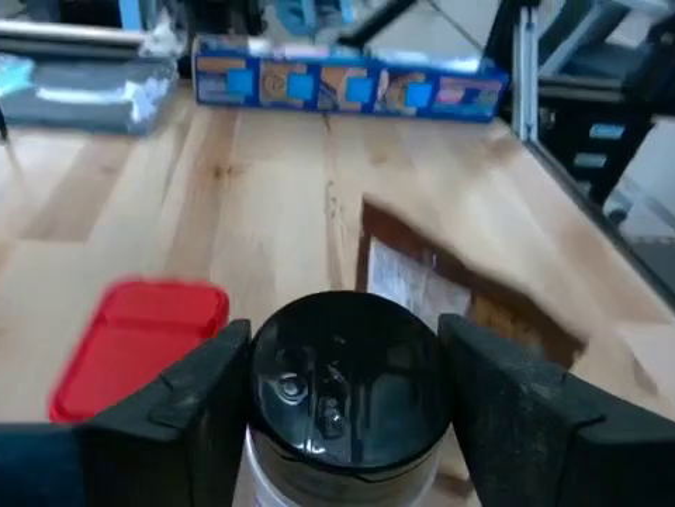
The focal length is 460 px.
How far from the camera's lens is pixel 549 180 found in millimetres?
460

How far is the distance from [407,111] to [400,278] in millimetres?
410

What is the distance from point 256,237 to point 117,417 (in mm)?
271

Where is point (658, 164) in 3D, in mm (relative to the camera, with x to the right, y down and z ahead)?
(1512, -421, 2270)

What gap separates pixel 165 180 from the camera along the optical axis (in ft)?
1.211

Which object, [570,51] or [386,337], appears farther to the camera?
[570,51]

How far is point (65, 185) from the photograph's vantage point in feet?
1.128

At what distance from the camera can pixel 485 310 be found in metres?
0.145

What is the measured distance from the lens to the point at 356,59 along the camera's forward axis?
1.633ft

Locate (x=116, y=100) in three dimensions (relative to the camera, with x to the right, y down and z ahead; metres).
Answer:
(-0.231, -0.159, 0.457)

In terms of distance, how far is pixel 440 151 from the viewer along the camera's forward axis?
1.580ft

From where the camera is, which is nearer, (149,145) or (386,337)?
(386,337)

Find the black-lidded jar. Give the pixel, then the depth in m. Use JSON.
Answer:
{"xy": [342, 380], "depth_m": 0.088}

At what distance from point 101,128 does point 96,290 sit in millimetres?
224

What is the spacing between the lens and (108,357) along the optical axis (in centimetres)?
13.8

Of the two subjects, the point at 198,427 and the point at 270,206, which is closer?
the point at 198,427

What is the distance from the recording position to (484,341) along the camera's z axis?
0.089m

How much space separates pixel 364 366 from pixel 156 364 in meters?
0.080
